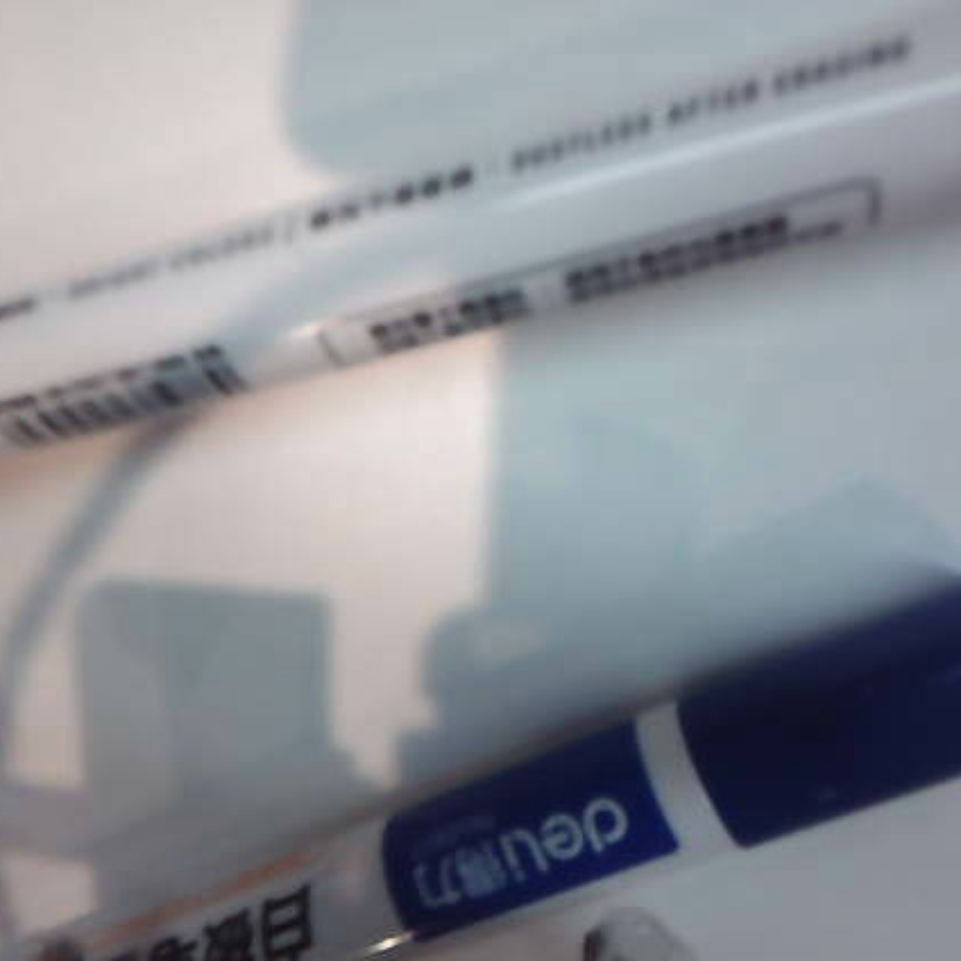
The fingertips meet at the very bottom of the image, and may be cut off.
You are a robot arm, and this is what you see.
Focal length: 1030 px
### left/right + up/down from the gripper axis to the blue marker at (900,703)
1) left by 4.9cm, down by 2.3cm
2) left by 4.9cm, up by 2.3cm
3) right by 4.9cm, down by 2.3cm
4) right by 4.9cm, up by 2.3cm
4) right by 4.9cm, up by 2.3cm

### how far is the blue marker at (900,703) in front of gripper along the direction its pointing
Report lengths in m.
0.008m

